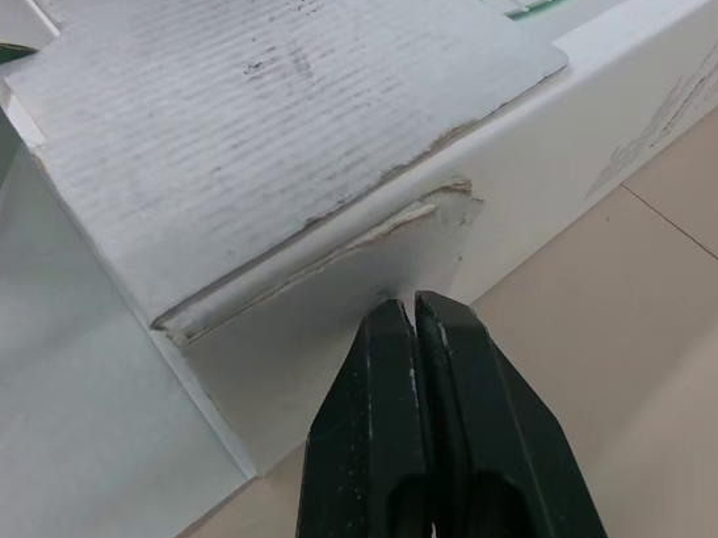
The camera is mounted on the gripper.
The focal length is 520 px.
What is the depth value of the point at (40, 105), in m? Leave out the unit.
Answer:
0.081
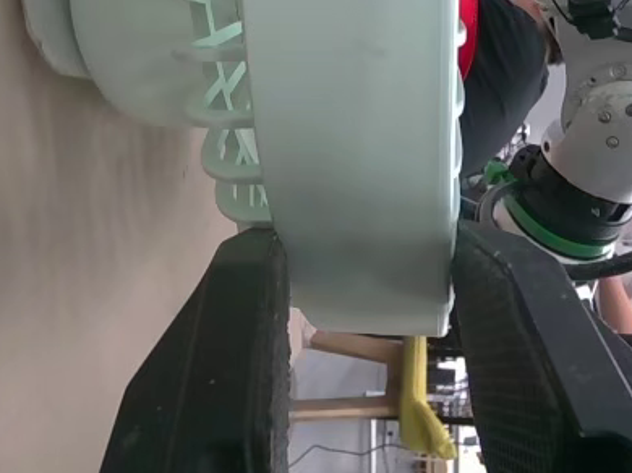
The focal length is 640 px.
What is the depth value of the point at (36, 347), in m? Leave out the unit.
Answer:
0.132
